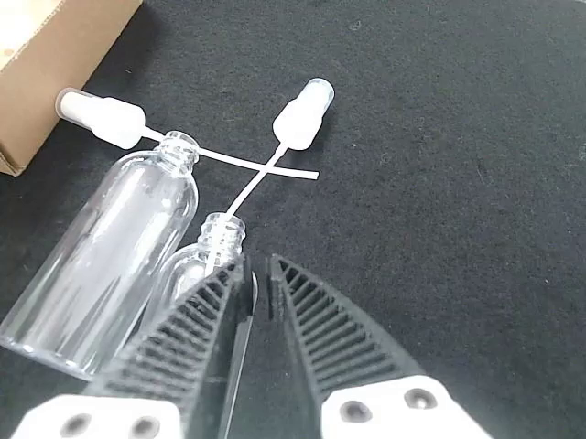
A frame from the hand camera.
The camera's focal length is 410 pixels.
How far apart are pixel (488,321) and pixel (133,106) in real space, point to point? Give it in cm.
About 20.7 cm.
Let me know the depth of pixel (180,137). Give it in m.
About 0.197 m.
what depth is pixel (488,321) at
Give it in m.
About 0.195 m.
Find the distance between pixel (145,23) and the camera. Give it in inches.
About 10.8 in.
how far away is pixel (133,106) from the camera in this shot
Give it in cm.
About 22.0 cm.
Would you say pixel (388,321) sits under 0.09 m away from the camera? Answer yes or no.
No.
